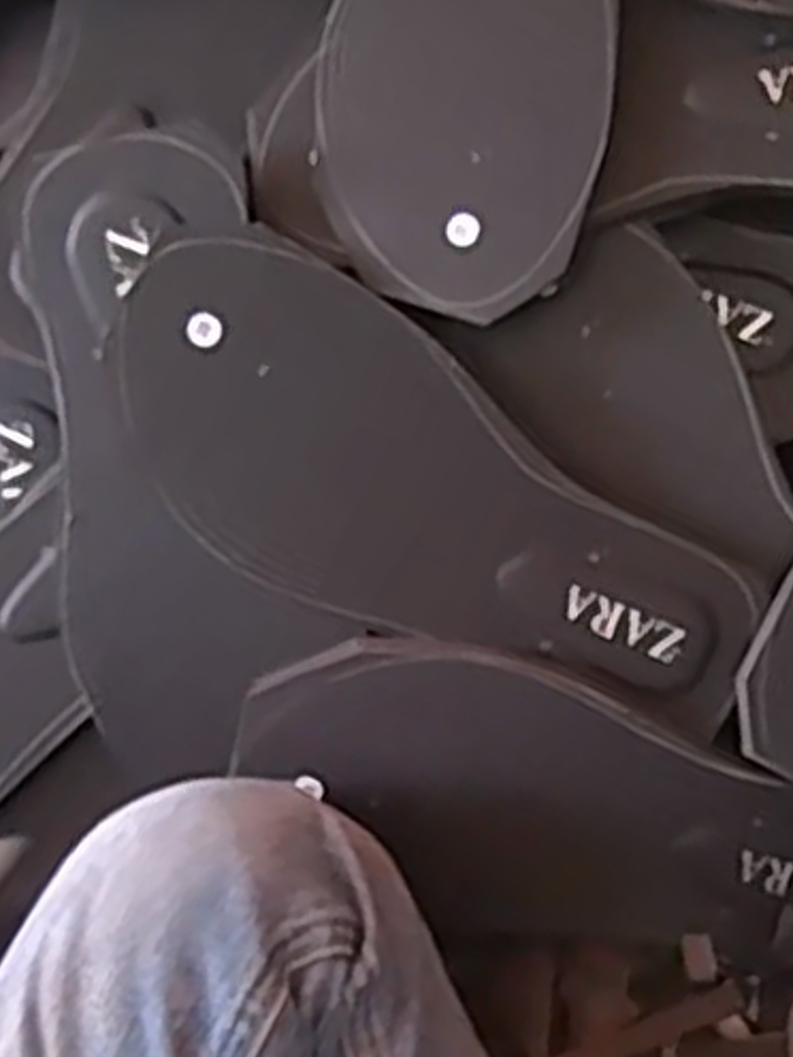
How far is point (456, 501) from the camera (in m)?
0.466
